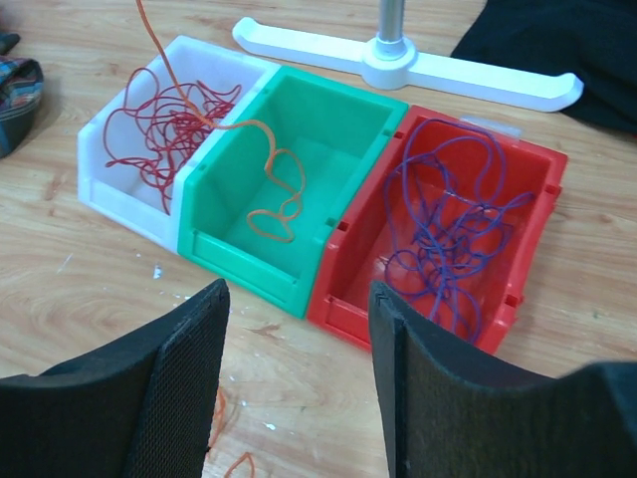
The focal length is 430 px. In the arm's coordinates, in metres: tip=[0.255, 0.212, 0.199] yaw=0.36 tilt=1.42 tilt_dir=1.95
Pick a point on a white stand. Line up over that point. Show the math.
White stand: pixel (386, 59)
Where the gripper would land: (338, 400)
Gap right in the picture ≈ 0.060 m
Gap up in the picture ≈ 0.321 m
Picture right, in the arm's axes = (cos(yaw), sin(yaw)) = (cos(0.36), sin(0.36)) = (0.936, 0.352)
Picture up, in the arm's axes = (-sin(yaw), cos(yaw)) = (-0.352, 0.936)
Move = gap right × picture right + gap up × picture up = 0.060 × (0.936, 0.352) + 0.321 × (-0.352, 0.936) = (-0.057, 0.322) m
Goal = tip + move = (0.255, 0.212) + (-0.057, 0.322) = (0.198, 0.534) m
Length of the move = √((-0.057)² + 0.322²) = 0.327 m
Lined up already (within 0.02 m)? 0.327 ≥ 0.02, so no
